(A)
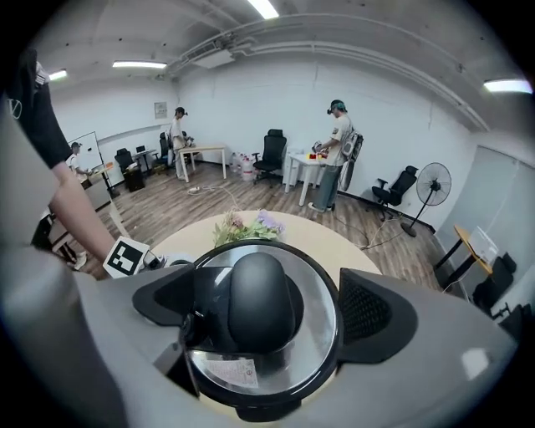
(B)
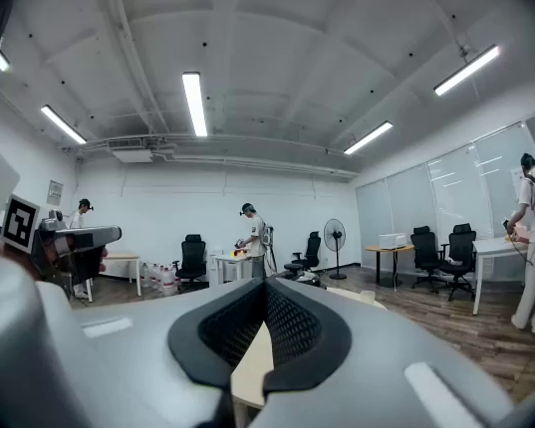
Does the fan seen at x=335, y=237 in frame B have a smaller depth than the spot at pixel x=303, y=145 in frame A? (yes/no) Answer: No
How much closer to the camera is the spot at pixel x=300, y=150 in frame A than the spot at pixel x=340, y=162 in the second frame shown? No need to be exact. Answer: 1.8 meters
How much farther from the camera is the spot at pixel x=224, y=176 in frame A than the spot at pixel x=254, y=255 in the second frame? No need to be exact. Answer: 0.5 meters
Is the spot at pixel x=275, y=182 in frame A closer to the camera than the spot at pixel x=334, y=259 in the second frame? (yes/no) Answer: Yes
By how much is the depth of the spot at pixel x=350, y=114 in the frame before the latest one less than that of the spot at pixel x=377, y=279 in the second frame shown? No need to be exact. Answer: 0.9 meters
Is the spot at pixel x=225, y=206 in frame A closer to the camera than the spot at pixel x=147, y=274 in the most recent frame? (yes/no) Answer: Yes
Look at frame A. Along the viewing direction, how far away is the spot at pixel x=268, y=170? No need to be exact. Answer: 2.5 meters
